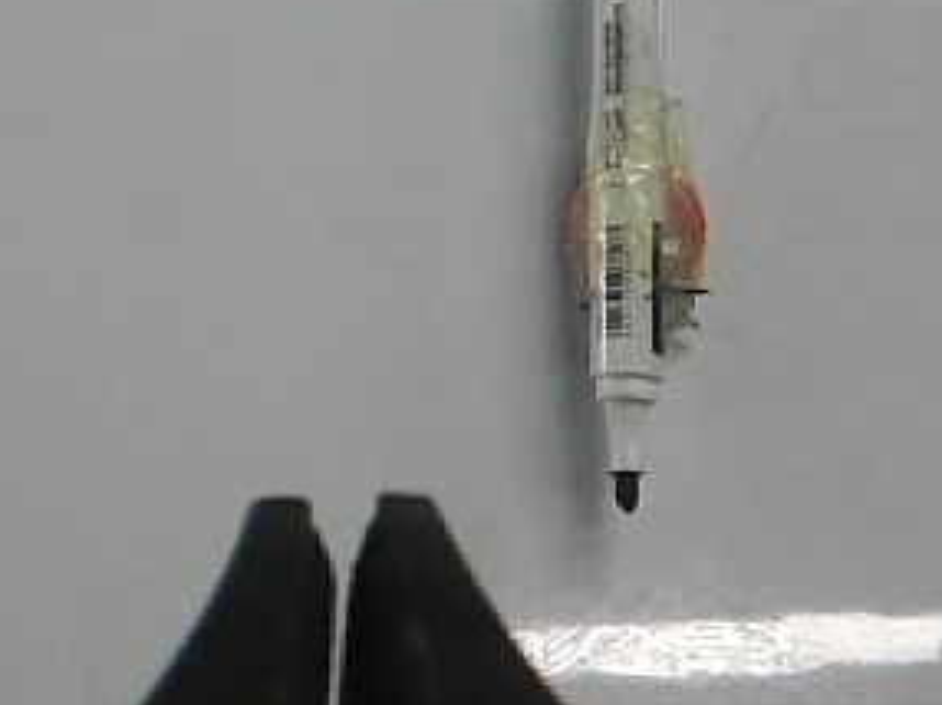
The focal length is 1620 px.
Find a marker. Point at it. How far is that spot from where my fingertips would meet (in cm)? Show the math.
Where the fingertips would meet: at (335, 613), depth ≈ 11.6 cm
Marker: at (624, 189), depth ≈ 33.7 cm
Ahead = object depth - fingertip depth = 33.7 - 11.6 = 22.1 cm
Right of the fingertips ≈ 5.9 cm
Down from the fingertips ≈ -2.5 cm
Total distance = √(ahead² + right² + down²) = √(22.1² + 5.9² + (-2.5)²) = 23.0 cm
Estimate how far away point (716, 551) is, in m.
0.334
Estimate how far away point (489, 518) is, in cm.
33.4
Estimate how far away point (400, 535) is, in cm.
11.0
